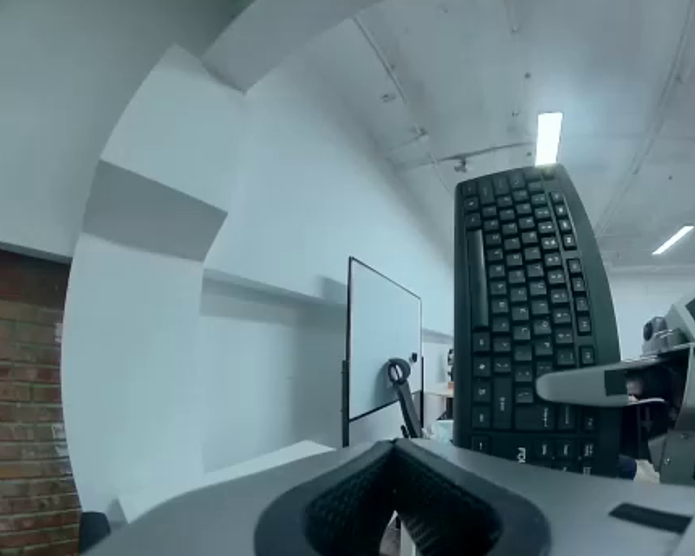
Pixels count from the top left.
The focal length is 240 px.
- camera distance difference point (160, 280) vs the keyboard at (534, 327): 15 inches
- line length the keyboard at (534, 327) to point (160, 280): 29 inches
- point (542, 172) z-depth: 10 inches
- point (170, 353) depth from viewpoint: 22 inches
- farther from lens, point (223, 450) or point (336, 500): point (223, 450)
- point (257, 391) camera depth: 31 inches
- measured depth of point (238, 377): 29 inches
